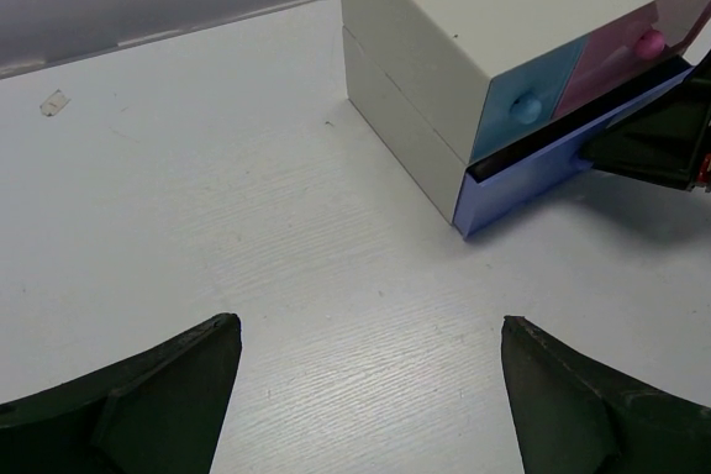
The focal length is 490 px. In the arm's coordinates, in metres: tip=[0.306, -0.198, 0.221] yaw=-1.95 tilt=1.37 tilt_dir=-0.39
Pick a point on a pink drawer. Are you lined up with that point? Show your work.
Pink drawer: pixel (659, 31)
Going straight down, the gripper lands at: (365, 435)
Error right in the picture: about 0.199 m
Error up in the picture: about 0.251 m
Picture right, in the arm's axes = (cos(yaw), sin(yaw)) = (cos(-1.95), sin(-1.95)) = (-0.370, -0.929)
Picture up, in the arm's axes = (-sin(yaw), cos(yaw)) = (0.929, -0.370)
Move = error right * picture right + error up * picture up = 0.199 * (-0.370, -0.929) + 0.251 * (0.929, -0.370) = (0.160, -0.278) m
New position = tip + move = (0.306, -0.198) + (0.160, -0.278) = (0.466, -0.476) m
Length of the move = sqrt(0.160^2 + (-0.278)^2) = 0.321 m
Lined up (within 0.02 m)? 0.321 >= 0.02, so no
